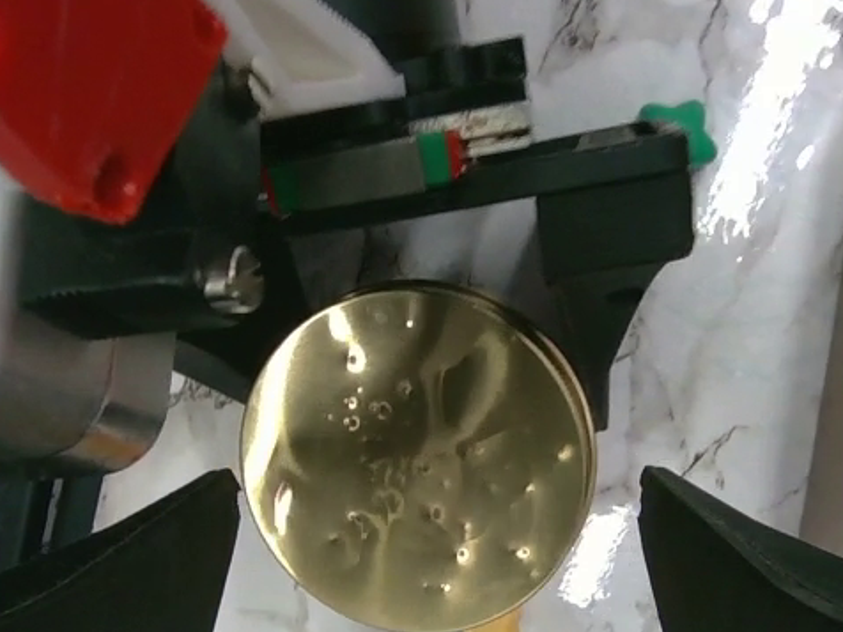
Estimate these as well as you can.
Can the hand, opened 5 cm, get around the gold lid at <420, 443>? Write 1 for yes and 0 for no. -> 0
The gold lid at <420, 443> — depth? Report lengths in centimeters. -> 15.9
